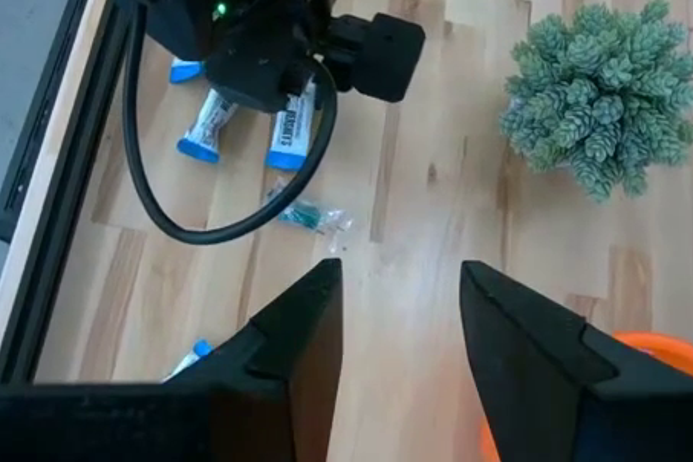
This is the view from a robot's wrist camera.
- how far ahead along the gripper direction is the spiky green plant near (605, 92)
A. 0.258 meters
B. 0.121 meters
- A.
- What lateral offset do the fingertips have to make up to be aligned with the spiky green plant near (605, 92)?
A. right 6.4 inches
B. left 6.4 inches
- A.
